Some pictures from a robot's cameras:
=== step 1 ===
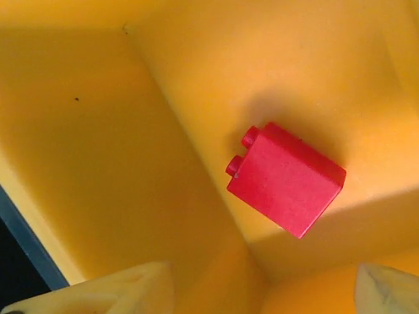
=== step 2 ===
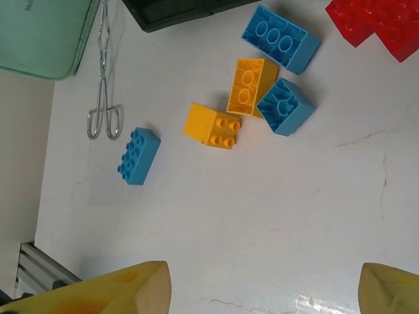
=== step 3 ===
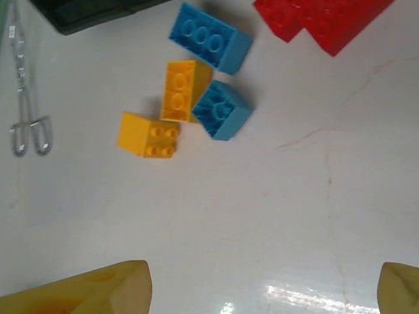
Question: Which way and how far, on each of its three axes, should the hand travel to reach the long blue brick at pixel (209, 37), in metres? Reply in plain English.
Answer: Your fingertips get to the long blue brick at pixel (209, 37) if you move the hand 0.041m left, 0.043m up and 0.192m forward.

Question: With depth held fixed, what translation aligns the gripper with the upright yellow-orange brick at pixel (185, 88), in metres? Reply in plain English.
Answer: Getting the TCP in line with the upright yellow-orange brick at pixel (185, 88) takes 0.063m left and 0.004m up.

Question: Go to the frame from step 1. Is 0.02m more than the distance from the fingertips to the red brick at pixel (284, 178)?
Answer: no

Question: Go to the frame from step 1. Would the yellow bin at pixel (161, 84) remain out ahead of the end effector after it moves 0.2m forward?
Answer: no

